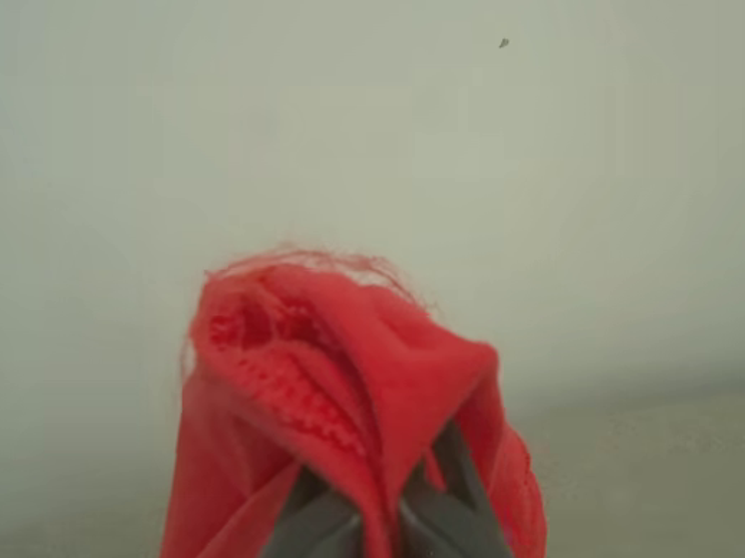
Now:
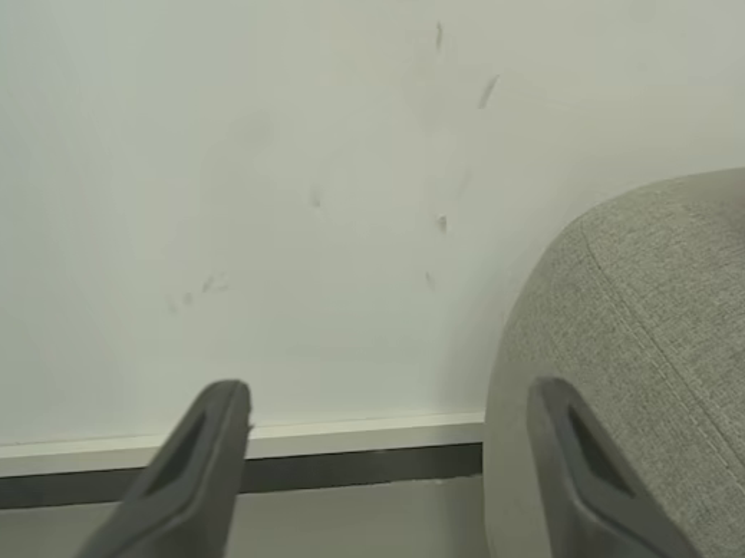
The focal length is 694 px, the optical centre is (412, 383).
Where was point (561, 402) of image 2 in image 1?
moved
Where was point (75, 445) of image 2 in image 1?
out of view
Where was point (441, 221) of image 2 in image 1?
out of view
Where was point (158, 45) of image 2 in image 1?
out of view
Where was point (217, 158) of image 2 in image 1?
out of view
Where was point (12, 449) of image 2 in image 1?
out of view
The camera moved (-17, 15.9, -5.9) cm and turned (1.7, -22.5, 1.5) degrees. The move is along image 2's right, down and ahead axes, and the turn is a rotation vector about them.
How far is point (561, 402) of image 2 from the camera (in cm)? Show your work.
Same point in image 1: it moved, so can't triangulate
Depth by eye ≈ 10.4 cm
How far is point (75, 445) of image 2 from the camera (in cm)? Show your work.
Same point in image 1: out of view, so can't triangulate
Depth by eye ≈ 59.6 cm
